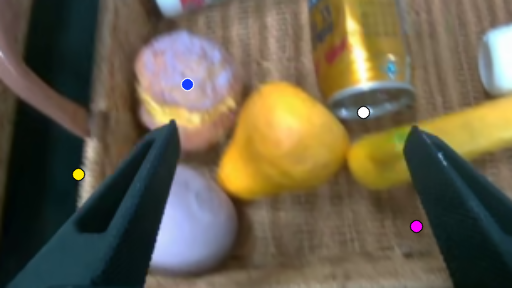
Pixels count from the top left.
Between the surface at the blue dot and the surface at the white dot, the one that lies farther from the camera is the surface at the white dot.
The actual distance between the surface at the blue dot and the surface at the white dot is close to 12.9 centimeters.
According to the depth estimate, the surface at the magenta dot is 22.5 centimeters from the camera.
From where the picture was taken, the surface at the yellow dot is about 24.3 centimeters away.
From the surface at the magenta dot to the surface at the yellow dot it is 25.4 centimeters.
